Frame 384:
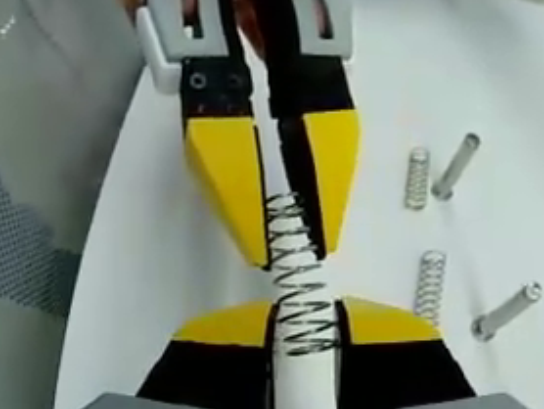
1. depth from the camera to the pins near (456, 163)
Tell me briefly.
263 mm.
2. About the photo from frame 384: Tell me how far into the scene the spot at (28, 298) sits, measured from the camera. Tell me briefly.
It's about 227 mm away.
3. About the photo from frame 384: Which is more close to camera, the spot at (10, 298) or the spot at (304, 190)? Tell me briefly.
Closer: the spot at (304, 190)
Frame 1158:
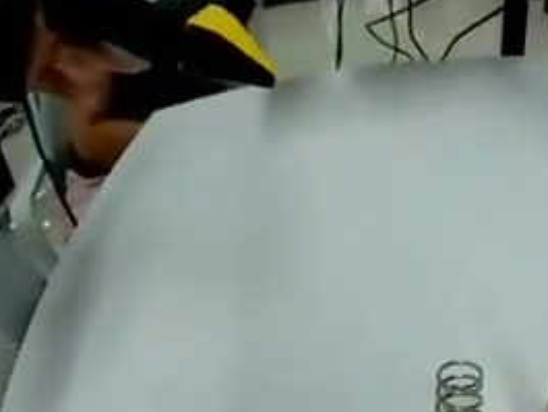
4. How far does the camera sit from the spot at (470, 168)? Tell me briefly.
The spot at (470, 168) sits about 243 mm away.
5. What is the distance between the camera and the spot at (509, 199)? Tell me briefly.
208 mm or so.
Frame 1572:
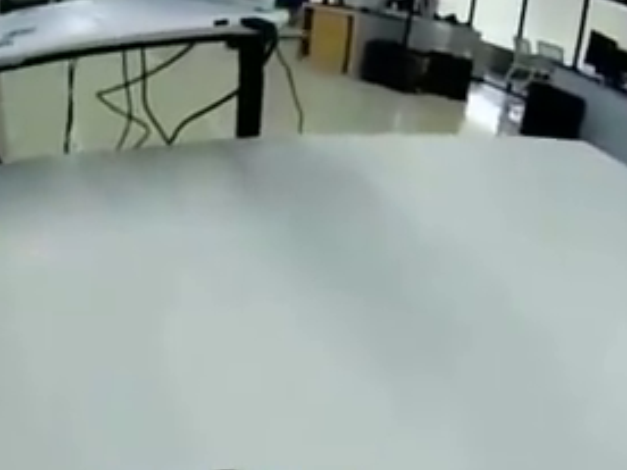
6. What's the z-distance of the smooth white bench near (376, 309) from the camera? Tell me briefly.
It's roughly 297 mm from the lens.
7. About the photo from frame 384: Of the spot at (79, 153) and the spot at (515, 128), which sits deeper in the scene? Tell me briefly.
The spot at (515, 128).
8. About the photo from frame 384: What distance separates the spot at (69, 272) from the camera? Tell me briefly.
Around 261 mm.
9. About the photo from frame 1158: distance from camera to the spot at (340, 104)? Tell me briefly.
Its depth is about 379 mm.
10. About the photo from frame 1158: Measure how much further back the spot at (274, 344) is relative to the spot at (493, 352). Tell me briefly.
33 mm behind.
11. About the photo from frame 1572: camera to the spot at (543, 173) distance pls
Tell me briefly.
About 637 mm from the camera.
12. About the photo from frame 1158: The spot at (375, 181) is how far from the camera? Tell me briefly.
Depth: 251 mm.
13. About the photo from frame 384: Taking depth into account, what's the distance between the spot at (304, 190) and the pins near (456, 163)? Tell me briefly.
About 170 mm, straight-line.
